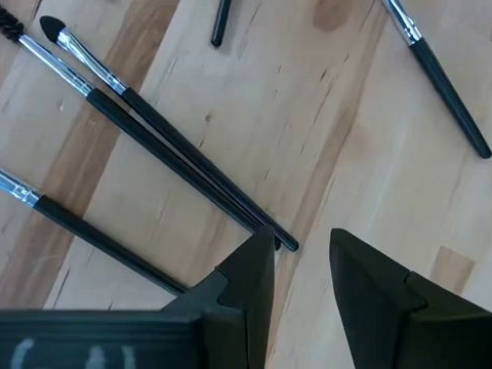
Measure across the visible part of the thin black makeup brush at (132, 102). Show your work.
Actual span ≈ 14.1 cm
Endpoints: (41, 17), (292, 251)
Span in the image = sqrt((292 - 41)^2 + (251 - 17)^2) = 343 px
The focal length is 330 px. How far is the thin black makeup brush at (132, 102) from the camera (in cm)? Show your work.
Distance from the camera = focal length * actual span / span in the image = 330 * 14.1 / 343 = 13.6 cm
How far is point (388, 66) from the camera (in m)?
0.18
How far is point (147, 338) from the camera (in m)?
0.04
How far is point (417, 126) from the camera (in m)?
0.19
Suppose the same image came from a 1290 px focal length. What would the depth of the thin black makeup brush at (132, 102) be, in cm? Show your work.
Distance from the camera = focal length * actual span / span in the image = 1290 * 14.1 / 343 = 53.0 cm
